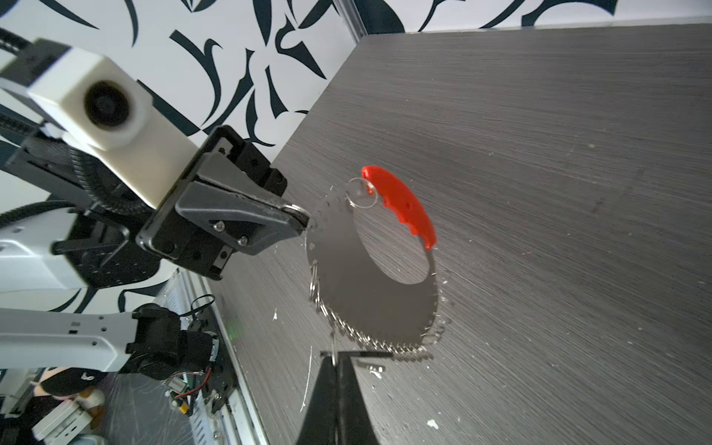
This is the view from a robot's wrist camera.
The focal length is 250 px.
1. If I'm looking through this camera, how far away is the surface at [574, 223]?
Roughly 267 millimetres
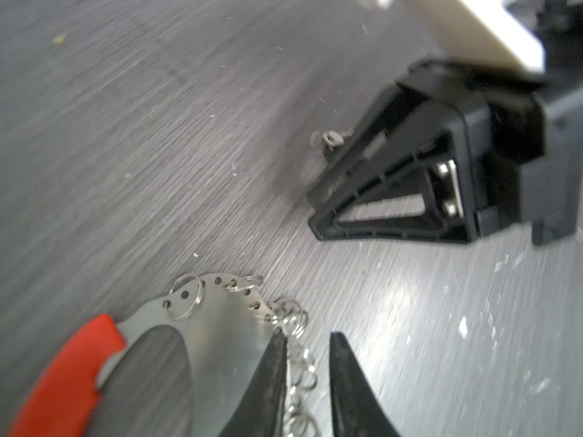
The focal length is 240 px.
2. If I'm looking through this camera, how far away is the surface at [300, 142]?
Roughly 190 millimetres
